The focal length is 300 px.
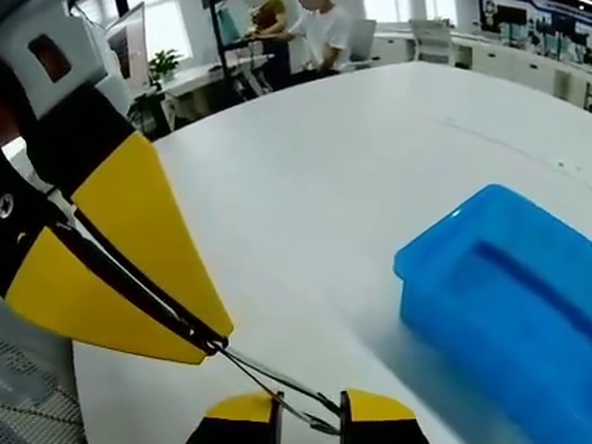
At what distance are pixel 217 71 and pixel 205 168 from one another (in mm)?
1635

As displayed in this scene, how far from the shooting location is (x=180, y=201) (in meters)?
0.351

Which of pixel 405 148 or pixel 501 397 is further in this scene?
pixel 405 148

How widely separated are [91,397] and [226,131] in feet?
1.594

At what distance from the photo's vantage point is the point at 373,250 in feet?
0.744

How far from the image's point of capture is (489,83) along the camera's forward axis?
63.2 centimetres

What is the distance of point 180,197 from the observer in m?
0.361

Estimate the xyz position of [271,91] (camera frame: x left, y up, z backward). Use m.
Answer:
(0.189, 0.985, -2.066)

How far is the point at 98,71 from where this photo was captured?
50mm

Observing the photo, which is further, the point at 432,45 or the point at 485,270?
the point at 432,45

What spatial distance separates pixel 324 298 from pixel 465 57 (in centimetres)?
273.4

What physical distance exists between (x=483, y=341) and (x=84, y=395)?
27.1cm

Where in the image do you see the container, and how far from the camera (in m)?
(528, 312), 0.148 m

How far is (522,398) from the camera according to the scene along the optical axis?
0.091 m

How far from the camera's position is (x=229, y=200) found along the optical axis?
328 millimetres

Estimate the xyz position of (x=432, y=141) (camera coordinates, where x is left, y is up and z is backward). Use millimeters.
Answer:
(-184, 113, -364)

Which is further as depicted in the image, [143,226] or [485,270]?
[485,270]

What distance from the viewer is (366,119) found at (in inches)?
18.00

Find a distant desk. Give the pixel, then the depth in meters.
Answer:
(197, 101), 2.489 meters
